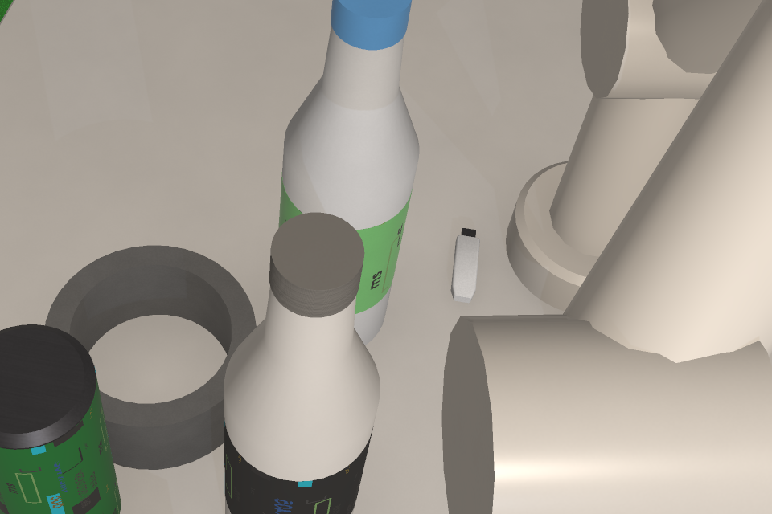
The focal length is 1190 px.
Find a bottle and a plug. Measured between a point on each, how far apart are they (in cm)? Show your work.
Bottle: at (302, 381), depth ~ 41.9 cm
Plug: at (465, 266), depth ~ 65.5 cm
Offset across the image ~ 8.2 cm
Depth offset = 65.5 - 41.9 = 23.6 cm
Distance = sqrt(offset across the image**2 + depth offset**2) = sqrt(8.2**2 + 23.6**2) = 25.0 cm
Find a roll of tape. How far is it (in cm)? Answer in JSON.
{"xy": [149, 293], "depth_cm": 60.7}
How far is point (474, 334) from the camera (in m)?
0.295
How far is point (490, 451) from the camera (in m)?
0.279
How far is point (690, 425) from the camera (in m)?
0.283
